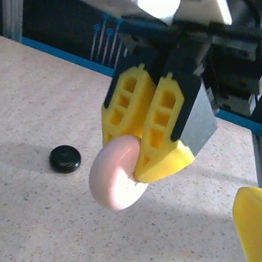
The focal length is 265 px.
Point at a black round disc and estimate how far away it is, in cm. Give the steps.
Position in the image: (65, 158)
Endpoints: (49, 159), (80, 159)
Apparent size = 80 - 49 = 31 px
Real size ~ 4.8 cm
Distance = focal length * real size / apparent size = 265 * 4.8 / 31 = 41.0 cm
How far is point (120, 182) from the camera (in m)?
0.154
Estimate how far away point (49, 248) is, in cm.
30.4
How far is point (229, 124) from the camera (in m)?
0.597
